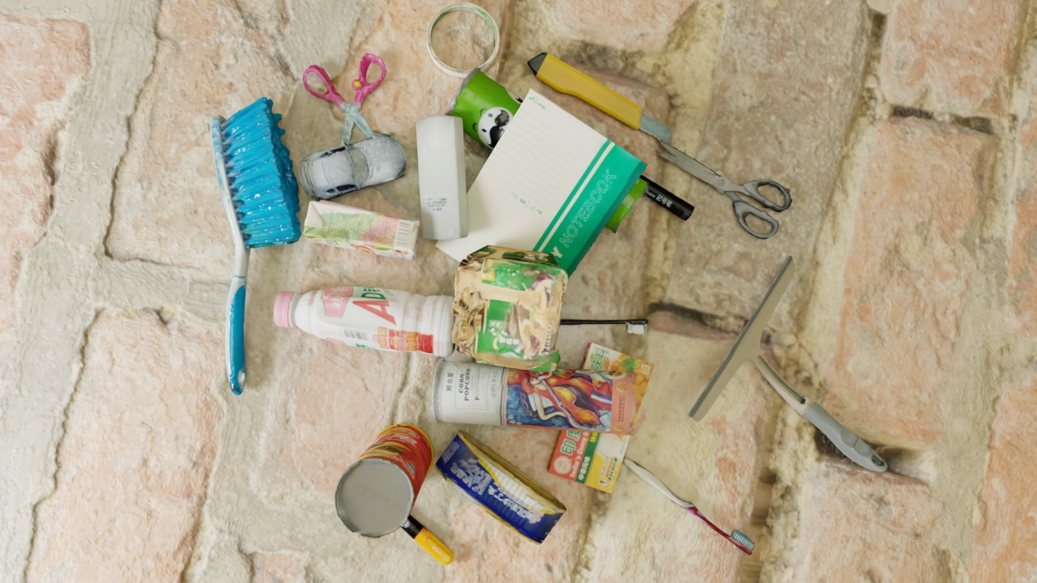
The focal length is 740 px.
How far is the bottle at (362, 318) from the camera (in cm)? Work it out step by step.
Edge pixels: (272, 308), (451, 328)
Real size across the line of sight ≈ 19.8 cm
Size in pixels = √((451 − 272)² + (328 − 308)²) = 180 px
Distance = focal length × real size ÷ size in pixels = 740 × 19.8 ÷ 180 = 81.4 cm
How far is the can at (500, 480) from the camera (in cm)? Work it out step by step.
Edge pixels: (446, 447), (553, 527)
Real size across the line of sight ≈ 14.7 cm
Size in pixels = √((553 − 446)² + (527 − 447)²) = 134 px
Distance = focal length × real size ÷ size in pixels = 740 × 14.7 ÷ 134 = 81.2 cm
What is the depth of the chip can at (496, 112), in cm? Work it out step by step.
Edge pixels: (456, 91), (631, 211)
Real size across the line of sight ≈ 23.9 cm
Size in pixels = √((631 − 456)² + (211 − 91)²) = 212 px
Distance = focal length × real size ÷ size in pixels = 740 × 23.9 ÷ 212 = 83.4 cm
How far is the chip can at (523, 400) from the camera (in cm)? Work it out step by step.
Edge pixels: (433, 390), (638, 404)
Real size across the line of sight ≈ 22.3 cm
Size in pixels = √((638 − 433)² + (404 − 390)²) = 205 px
Distance = focal length × real size ÷ size in pixels = 740 × 22.3 ÷ 205 = 80.5 cm
